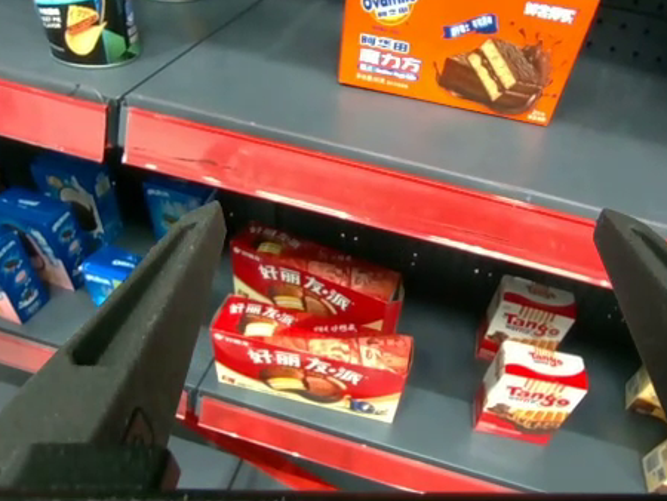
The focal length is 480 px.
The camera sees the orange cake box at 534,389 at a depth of 0.56 meters.
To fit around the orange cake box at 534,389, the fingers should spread 0.11 meters.
